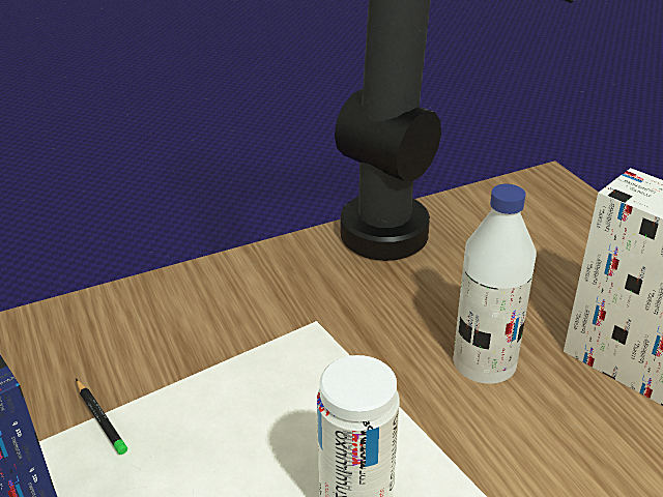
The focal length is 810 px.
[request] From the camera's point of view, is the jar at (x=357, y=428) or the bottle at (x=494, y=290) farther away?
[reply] the bottle
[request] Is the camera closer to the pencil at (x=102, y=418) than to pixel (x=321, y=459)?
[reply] no
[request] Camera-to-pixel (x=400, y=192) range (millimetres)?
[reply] ~951 millimetres
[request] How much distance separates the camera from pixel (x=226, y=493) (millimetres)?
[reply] ~706 millimetres
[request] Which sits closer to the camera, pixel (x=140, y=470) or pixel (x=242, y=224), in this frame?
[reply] pixel (x=140, y=470)
